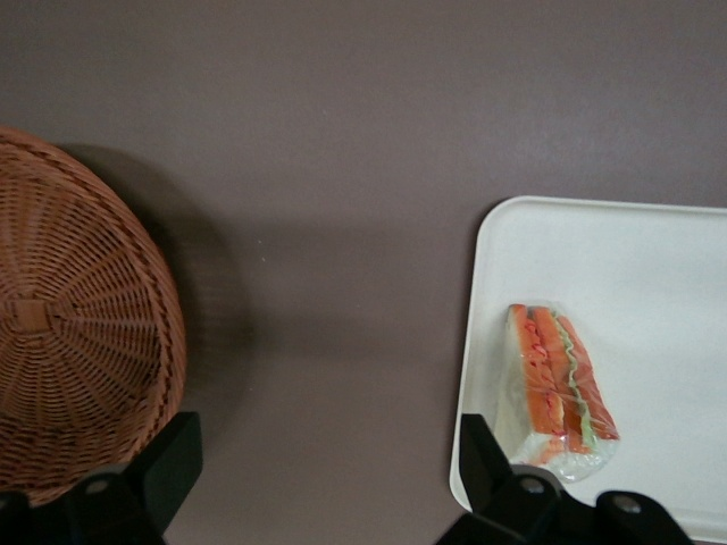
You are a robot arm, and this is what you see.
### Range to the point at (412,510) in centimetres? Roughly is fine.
About 38 centimeters.

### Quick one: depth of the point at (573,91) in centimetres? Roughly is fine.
The depth is 30 centimeters.

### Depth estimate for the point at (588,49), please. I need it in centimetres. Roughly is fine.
Looks like 30 centimeters.

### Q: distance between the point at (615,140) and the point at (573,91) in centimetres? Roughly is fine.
It comes to 5 centimeters.

